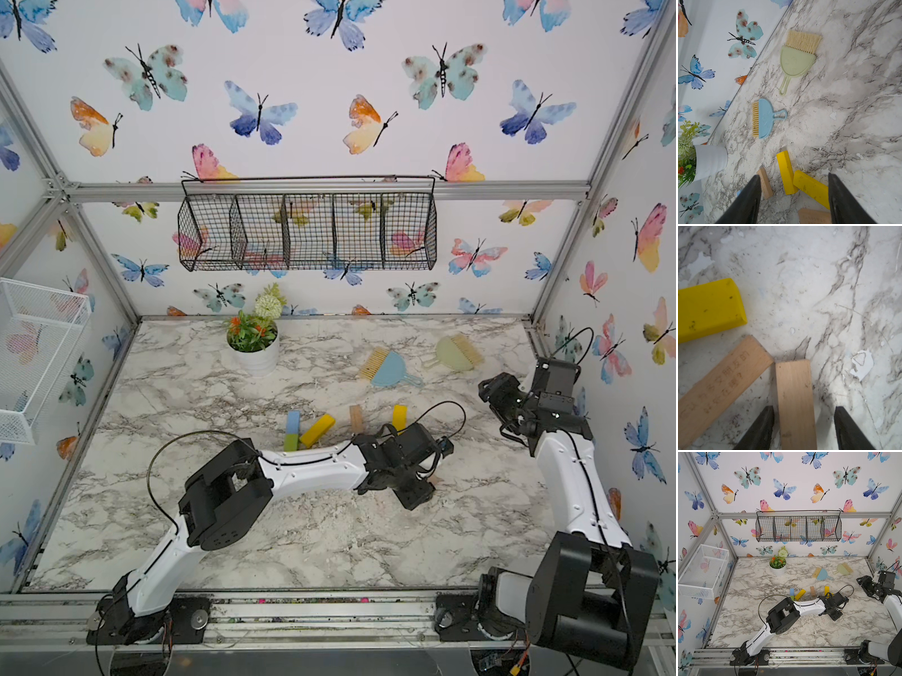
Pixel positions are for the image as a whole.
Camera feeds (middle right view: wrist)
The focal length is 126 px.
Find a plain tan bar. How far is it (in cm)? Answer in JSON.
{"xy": [795, 400], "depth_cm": 8.3}
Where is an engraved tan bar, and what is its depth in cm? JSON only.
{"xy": [719, 390], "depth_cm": 8.1}
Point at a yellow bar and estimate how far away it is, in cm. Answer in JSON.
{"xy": [680, 315], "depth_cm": 8.0}
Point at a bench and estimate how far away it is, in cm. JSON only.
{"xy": [894, 303], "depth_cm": 11.7}
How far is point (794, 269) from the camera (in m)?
0.11
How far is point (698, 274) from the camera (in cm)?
9.6
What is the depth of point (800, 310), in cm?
10.5
